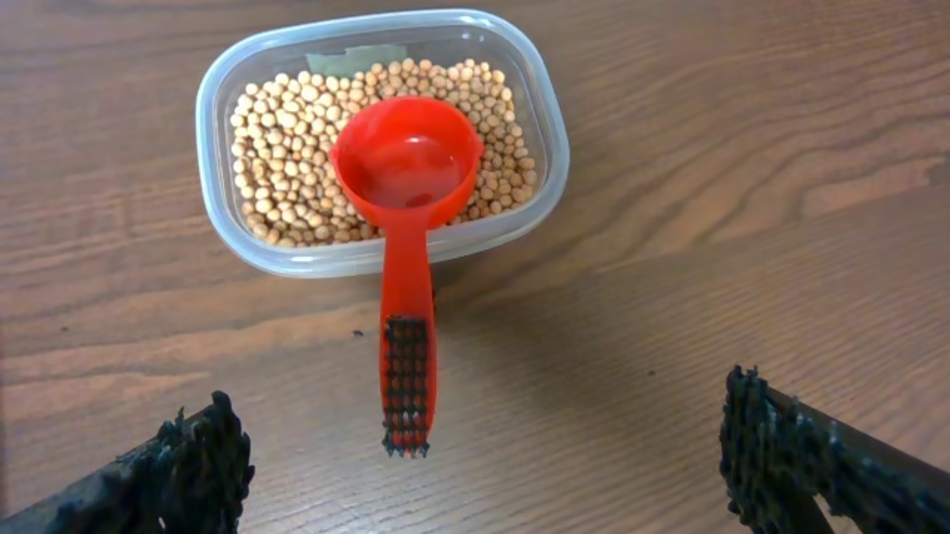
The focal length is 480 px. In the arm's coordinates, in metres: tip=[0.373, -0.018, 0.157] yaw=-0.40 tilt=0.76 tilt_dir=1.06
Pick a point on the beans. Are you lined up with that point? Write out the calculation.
Beans: pixel (275, 141)
Where the gripper would land if lowered vertically: (438, 431)
Gap right in the picture ≈ -0.082 m
Gap up in the picture ≈ 0.128 m
Picture right, in the arm's axes = (cos(yaw), sin(yaw)) = (cos(-0.40), sin(-0.40)) = (0.921, -0.389)
Picture up, in the arm's axes = (-sin(yaw), cos(yaw)) = (0.389, 0.921)
Move = gap right * picture right + gap up * picture up = -0.082 * (0.921, -0.389) + 0.128 * (0.389, 0.921) = (-0.026, 0.150) m
Target = tip + move = (0.373, -0.018) + (-0.026, 0.150) = (0.347, 0.132) m
Length of the move = sqrt((-0.026)^2 + 0.150^2) = 0.152 m
Lined up (within 0.02 m)? 0.152 >= 0.02, so no
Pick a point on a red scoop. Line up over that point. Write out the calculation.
Red scoop: pixel (404, 177)
Where the gripper would land if lowered vertically: (438, 431)
Gap right in the picture ≈ -0.022 m
Gap up in the picture ≈ 0.119 m
Picture right, in the arm's axes = (cos(yaw), sin(yaw)) = (cos(-0.40), sin(-0.40)) = (0.921, -0.389)
Picture up, in the arm's axes = (-sin(yaw), cos(yaw)) = (0.389, 0.921)
Move = gap right * picture right + gap up * picture up = -0.022 * (0.921, -0.389) + 0.119 * (0.389, 0.921) = (0.026, 0.118) m
Target = tip + move = (0.373, -0.018) + (0.026, 0.118) = (0.399, 0.100) m
Length of the move = sqrt(0.026^2 + 0.118^2) = 0.121 m
Lined up already (within 0.02 m)? 0.121 >= 0.02, so no
